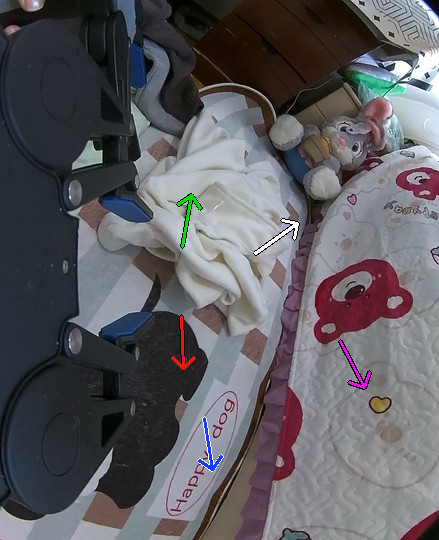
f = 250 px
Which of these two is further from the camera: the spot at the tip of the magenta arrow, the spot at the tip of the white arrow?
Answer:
the spot at the tip of the white arrow
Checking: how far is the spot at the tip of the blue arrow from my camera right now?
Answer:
14.1 inches
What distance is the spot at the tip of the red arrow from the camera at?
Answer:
15.1 inches
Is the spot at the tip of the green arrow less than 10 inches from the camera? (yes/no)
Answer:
no
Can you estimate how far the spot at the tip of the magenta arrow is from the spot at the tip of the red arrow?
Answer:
12.8 inches
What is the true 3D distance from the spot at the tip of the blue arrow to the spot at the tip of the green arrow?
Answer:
19.5 inches
